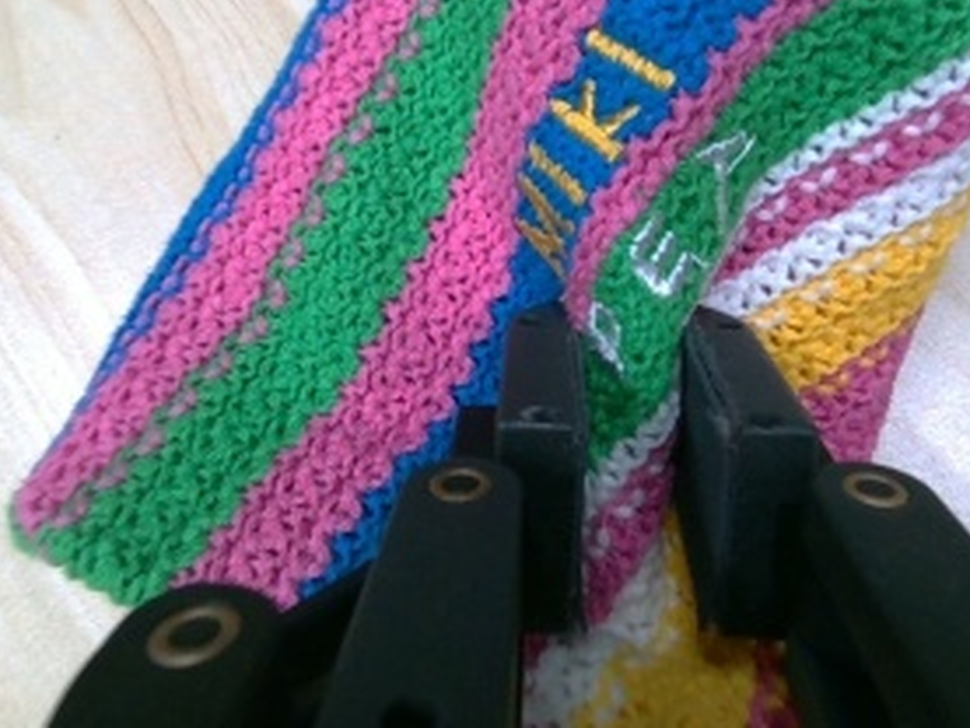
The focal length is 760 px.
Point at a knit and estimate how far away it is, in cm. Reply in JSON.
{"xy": [642, 103], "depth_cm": 8.5}
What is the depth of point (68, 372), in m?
0.14
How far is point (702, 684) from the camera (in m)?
0.09
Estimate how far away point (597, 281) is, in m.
0.09
